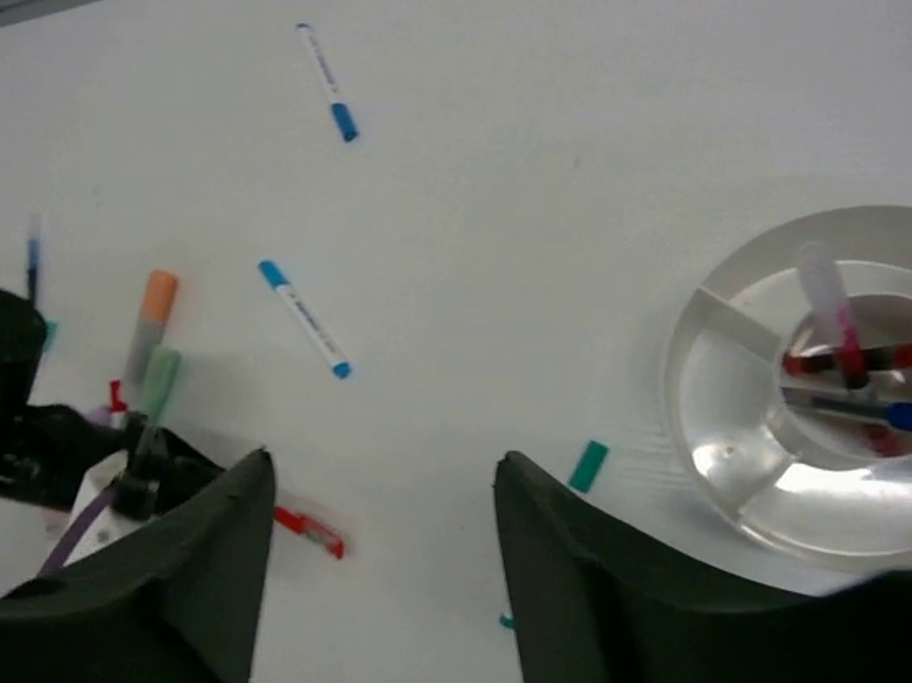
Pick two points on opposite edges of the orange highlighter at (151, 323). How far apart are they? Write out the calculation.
Physical span ≈ 11.8 cm
Endpoints: (129, 402), (166, 272)
Apparent span = sqrt((166 - 129)^2 + (402 - 272)^2) = 135 px
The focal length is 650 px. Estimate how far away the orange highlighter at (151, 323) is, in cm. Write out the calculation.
Depth = focal length * physical span / apparent span = 650 * 11.8 / 135 = 56.8 cm
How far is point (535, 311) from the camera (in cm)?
41.1
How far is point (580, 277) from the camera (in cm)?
40.2
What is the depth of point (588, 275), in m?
0.400
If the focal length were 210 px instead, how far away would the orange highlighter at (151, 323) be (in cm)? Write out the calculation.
Depth = focal length * physical span / apparent span = 210 * 11.8 / 135 = 18.4 cm
